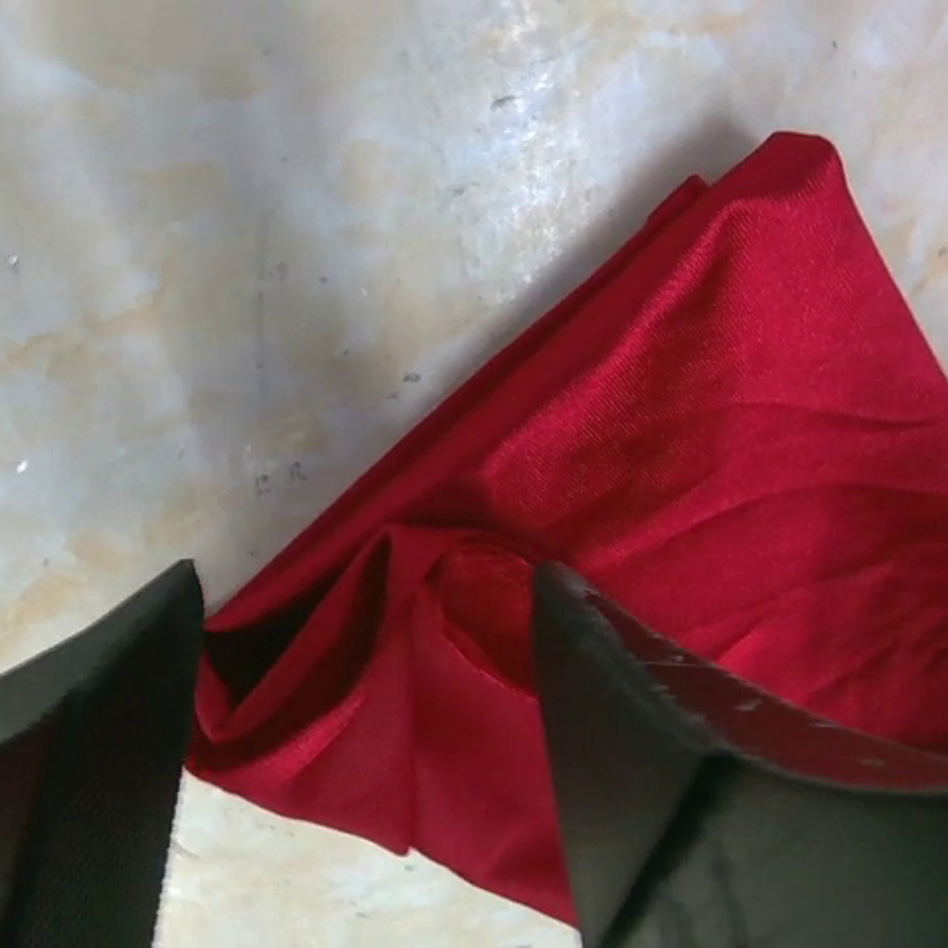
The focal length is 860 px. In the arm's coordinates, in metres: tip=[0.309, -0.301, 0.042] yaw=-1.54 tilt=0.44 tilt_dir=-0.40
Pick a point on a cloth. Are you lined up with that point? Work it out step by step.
Cloth: pixel (711, 443)
Where the gripper would land: (349, 532)
Gap right in the picture: about 0.074 m
Gap up in the picture: about 0.013 m
Picture right, in the arm's axes = (cos(yaw), sin(yaw)) = (cos(-1.54), sin(-1.54)) = (0.031, -1.000)
Picture up, in the arm's axes = (-sin(yaw), cos(yaw)) = (1.000, 0.031)
Move = gap right * picture right + gap up * picture up = 0.074 * (0.031, -1.000) + 0.013 * (1.000, 0.031) = (0.015, -0.074) m
Goal = tip + move = (0.309, -0.301) + (0.015, -0.074) = (0.324, -0.375) m
Distance to move = sqrt(0.015^2 + (-0.074)^2) = 0.076 m
Lined up (within 0.02 m)? 0.076 >= 0.02, so no
